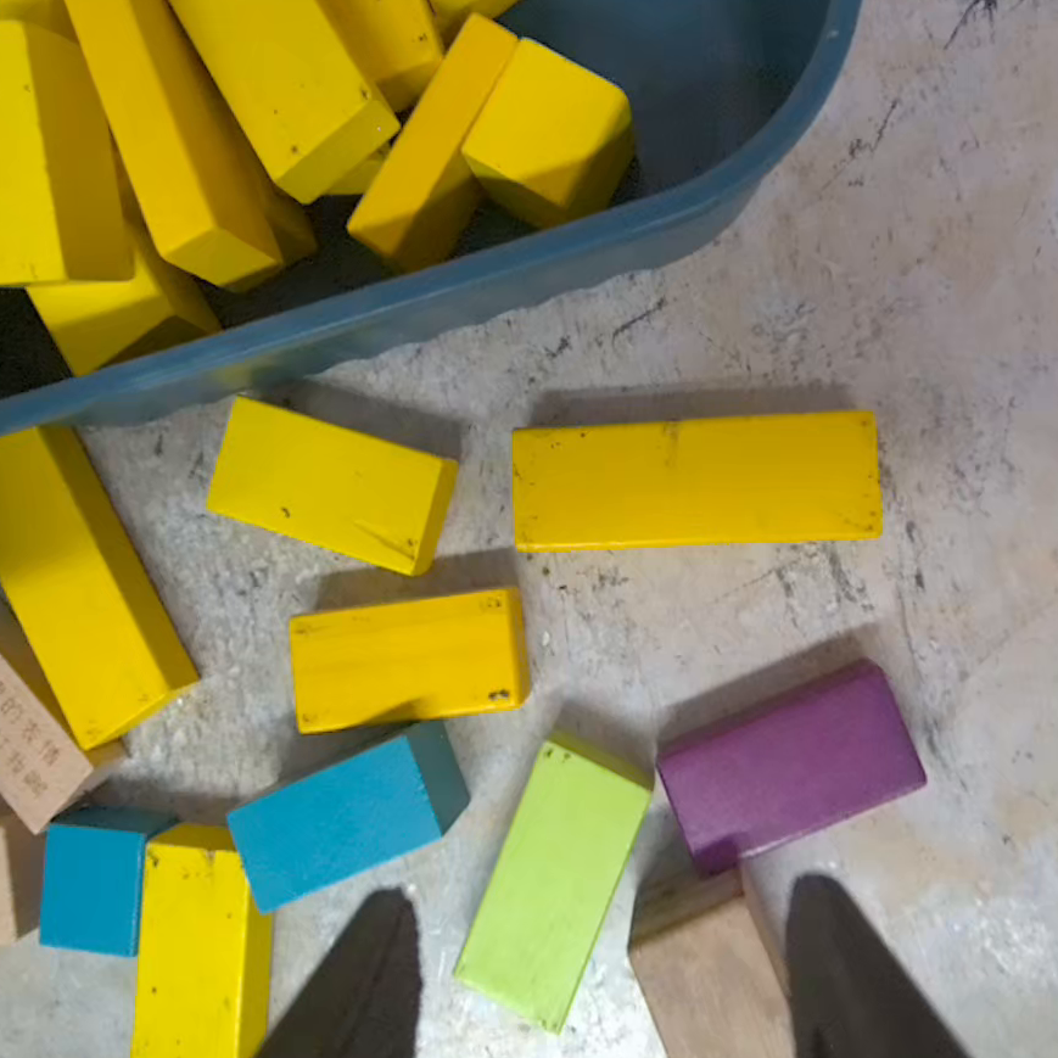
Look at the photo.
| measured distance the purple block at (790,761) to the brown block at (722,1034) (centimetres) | 5.7 |
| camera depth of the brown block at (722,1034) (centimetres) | 18.1 |
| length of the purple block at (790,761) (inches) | 2.3 |
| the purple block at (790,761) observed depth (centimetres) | 19.7 |
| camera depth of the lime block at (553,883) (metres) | 0.202 |
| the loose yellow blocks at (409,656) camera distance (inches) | 8.2 |
